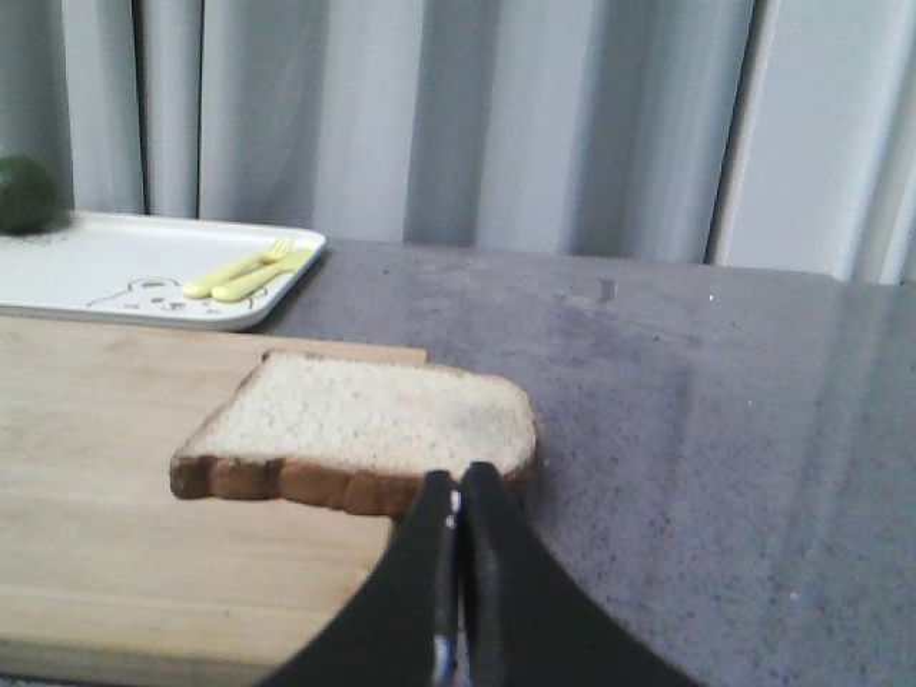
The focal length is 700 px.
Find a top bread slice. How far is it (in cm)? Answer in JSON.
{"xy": [317, 430], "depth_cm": 29.2}
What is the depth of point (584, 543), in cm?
28.6
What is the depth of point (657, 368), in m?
0.465
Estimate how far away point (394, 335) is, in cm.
49.2
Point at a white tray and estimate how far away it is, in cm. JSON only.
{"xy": [112, 268], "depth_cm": 58.1}
